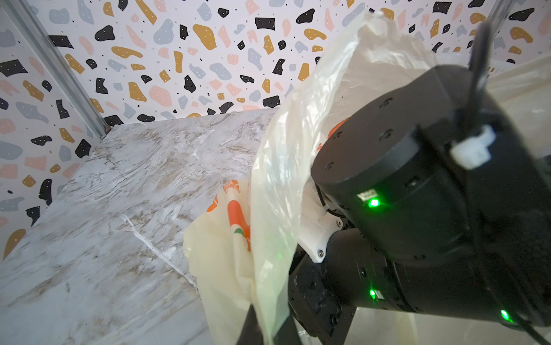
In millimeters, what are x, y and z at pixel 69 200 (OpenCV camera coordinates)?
(-394, 32, 373)

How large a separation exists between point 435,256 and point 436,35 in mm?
793

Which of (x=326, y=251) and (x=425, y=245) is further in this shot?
(x=326, y=251)

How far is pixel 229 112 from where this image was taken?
63.1 cm

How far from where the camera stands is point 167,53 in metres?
0.506

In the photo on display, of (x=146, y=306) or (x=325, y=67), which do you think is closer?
(x=325, y=67)

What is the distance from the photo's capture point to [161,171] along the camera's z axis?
418 mm

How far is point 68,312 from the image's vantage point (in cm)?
24.0

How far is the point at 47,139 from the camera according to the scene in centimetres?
44.3

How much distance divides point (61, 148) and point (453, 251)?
72.1 centimetres

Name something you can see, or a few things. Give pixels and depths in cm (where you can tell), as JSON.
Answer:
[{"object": "plastic bag", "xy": [274, 179]}, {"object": "marble table", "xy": [119, 209], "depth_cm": 35.1}]

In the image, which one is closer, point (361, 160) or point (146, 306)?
point (361, 160)

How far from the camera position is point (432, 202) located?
0.071 m

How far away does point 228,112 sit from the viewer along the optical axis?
63.0 centimetres

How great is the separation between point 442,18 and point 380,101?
0.751m

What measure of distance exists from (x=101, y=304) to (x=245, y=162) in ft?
1.000

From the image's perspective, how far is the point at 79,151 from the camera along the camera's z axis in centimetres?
52.1

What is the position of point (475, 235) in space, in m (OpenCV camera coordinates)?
(0.079, 0.019, 0.074)
